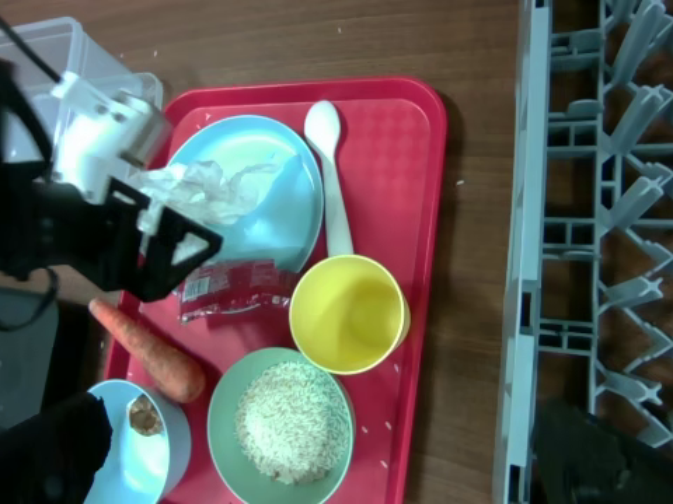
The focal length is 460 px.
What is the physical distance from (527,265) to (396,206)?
149mm

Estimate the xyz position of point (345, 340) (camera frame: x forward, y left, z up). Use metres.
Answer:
(0.349, -0.006, -0.068)

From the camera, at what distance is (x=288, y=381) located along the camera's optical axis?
36.9 cm

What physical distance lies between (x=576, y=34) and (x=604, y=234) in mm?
147

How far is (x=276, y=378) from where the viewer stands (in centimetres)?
37.2

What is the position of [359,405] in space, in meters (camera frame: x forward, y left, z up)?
(0.360, -0.018, -0.121)

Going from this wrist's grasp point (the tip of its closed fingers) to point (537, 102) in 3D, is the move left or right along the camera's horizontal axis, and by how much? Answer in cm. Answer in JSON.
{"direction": "right", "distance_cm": 11.6}

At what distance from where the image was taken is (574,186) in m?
0.336

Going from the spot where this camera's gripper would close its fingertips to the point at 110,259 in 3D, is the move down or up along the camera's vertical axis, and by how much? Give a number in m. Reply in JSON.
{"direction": "up", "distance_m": 0.029}

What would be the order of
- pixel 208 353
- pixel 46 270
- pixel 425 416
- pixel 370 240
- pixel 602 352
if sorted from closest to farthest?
1. pixel 602 352
2. pixel 425 416
3. pixel 370 240
4. pixel 208 353
5. pixel 46 270

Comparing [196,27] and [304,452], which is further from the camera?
[196,27]

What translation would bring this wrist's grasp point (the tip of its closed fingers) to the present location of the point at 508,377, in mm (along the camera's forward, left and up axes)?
(171, -103, -38)

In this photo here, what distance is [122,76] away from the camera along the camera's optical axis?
463 mm

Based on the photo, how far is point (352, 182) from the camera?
39.5 centimetres

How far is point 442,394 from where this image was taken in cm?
34.2

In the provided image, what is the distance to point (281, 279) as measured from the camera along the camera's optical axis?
0.372m

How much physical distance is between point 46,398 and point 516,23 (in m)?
0.544

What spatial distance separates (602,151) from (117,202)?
0.332m

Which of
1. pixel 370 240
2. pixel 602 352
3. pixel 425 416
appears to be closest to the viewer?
pixel 602 352

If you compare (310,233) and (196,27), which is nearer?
(310,233)

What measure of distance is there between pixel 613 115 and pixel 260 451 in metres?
0.365

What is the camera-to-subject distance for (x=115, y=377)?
0.435 m

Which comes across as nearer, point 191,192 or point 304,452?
point 304,452

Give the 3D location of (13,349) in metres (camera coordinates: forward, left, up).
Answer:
(0.492, 0.363, -0.109)

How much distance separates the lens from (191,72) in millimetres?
484

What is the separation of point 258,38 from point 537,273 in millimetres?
368

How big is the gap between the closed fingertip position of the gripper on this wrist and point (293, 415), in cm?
28.6
